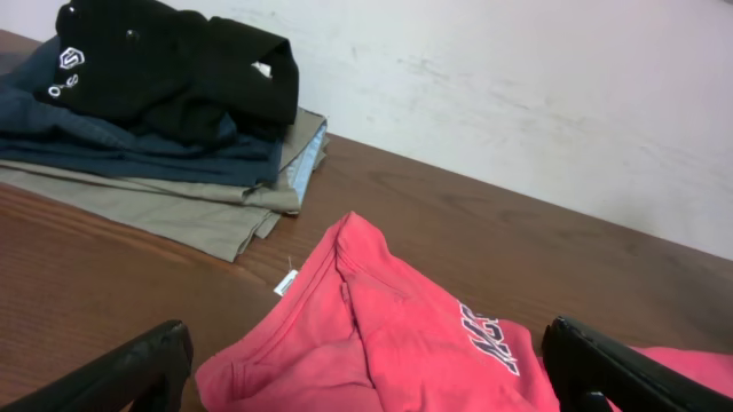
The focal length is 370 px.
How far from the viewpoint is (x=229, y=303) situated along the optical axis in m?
0.285

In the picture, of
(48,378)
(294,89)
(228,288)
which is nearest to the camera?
(48,378)

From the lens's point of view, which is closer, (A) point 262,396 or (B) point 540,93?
(A) point 262,396

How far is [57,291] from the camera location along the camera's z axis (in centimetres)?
24.9

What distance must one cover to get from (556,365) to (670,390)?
29mm

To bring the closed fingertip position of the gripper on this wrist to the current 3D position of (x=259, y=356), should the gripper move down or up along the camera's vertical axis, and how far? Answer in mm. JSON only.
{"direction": "down", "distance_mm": 71}

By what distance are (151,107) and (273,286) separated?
0.199 metres

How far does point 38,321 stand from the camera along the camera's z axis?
23.0 centimetres

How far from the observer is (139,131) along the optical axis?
0.339 metres

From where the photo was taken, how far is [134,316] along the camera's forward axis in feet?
0.828

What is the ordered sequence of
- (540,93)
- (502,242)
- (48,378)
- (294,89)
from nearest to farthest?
(48,378) → (294,89) → (502,242) → (540,93)

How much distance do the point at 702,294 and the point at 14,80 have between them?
880mm

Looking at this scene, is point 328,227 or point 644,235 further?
point 644,235

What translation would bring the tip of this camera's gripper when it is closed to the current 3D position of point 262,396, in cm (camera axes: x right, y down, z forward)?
(-6.6, 8.6, 13.8)

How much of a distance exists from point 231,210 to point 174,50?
177 millimetres

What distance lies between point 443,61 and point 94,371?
555mm

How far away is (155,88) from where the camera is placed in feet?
1.113

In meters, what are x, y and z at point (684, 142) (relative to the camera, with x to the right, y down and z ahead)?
(0.503, -0.102, 0.589)

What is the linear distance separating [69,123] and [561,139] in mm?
630

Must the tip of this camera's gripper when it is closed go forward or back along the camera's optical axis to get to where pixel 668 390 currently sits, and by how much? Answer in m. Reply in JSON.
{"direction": "back", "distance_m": 0.033}

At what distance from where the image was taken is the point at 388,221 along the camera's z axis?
0.447 m

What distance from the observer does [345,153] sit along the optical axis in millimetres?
559

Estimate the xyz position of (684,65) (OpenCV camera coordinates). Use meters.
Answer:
(0.454, -0.203, 0.531)

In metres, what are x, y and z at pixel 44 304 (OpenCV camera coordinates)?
(-0.211, 0.064, 0.238)

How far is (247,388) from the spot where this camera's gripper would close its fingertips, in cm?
18.3

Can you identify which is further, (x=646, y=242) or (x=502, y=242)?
(x=646, y=242)

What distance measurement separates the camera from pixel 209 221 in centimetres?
33.5
